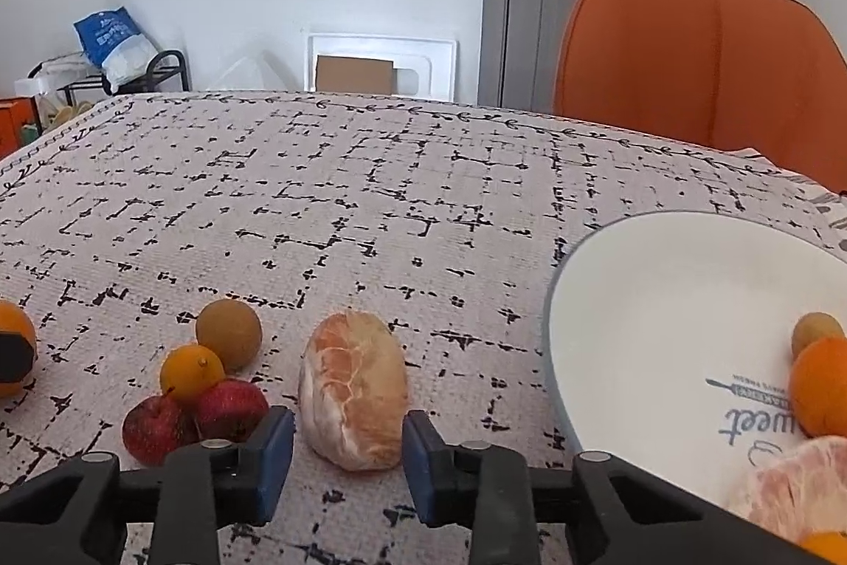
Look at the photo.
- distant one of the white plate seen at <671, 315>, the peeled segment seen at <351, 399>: the white plate
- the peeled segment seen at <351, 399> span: 0.05m
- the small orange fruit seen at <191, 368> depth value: 0.17m
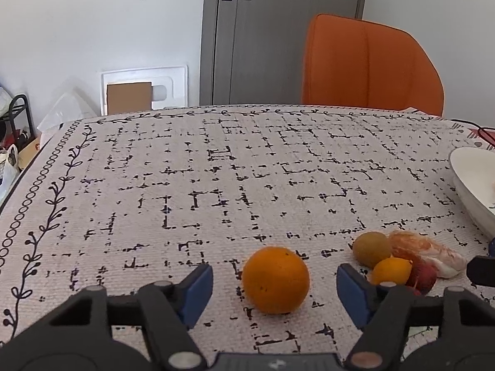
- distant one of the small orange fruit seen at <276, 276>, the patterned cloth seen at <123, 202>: the patterned cloth
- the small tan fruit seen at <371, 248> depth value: 0.20m
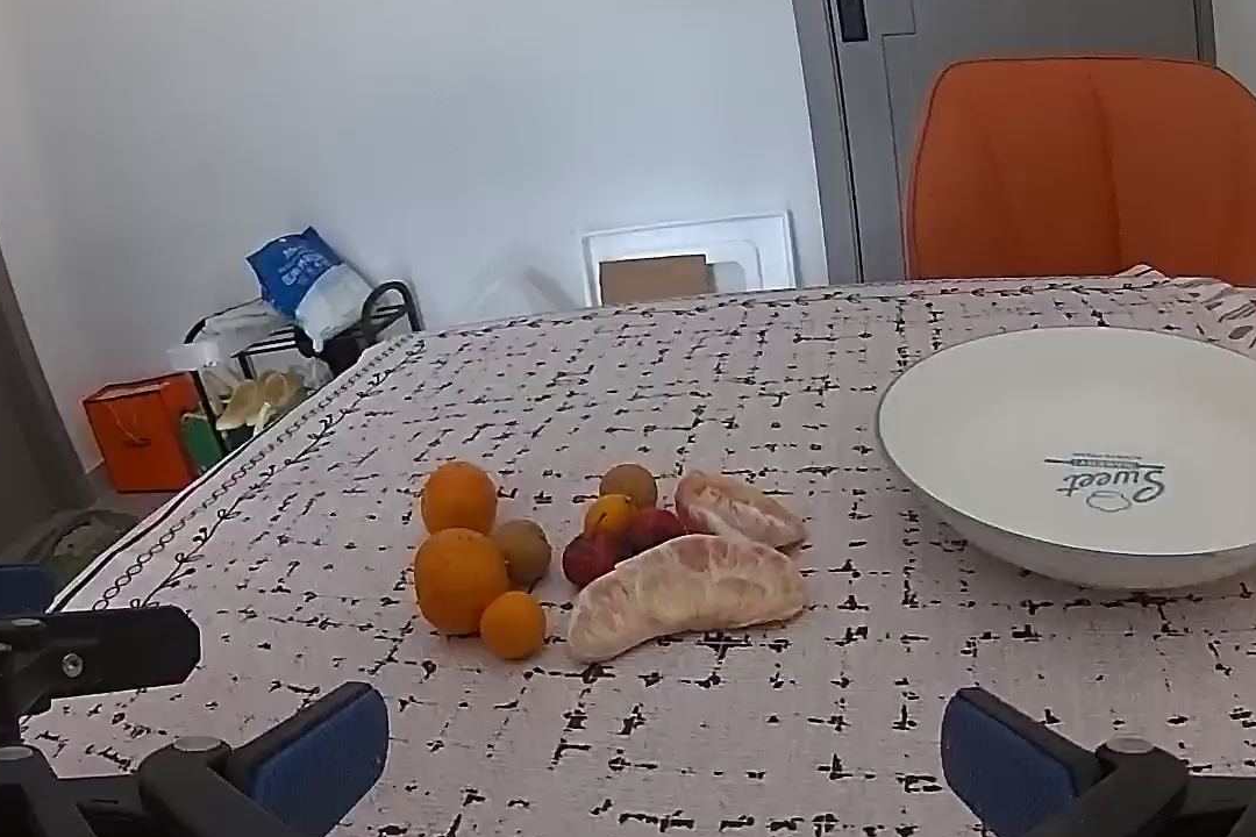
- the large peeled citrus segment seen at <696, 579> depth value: 0.32m
